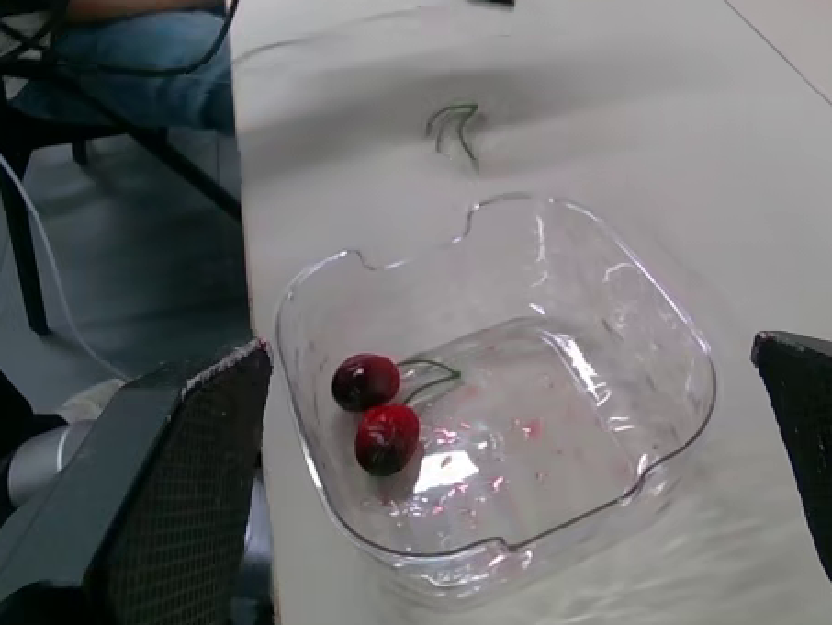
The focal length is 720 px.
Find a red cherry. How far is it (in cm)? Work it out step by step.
Pixel: (366, 381)
Endpoints: (333, 383), (399, 383)
Apparent span = 399 - 333 = 66 px
Real span ~ 3.1 cm
Distance from the camera = focal length * real span / apparent span = 720 * 3.1 / 66 = 33.8 cm
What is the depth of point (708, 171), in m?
0.441
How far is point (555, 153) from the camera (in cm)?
46.3
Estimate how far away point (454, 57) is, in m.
0.546
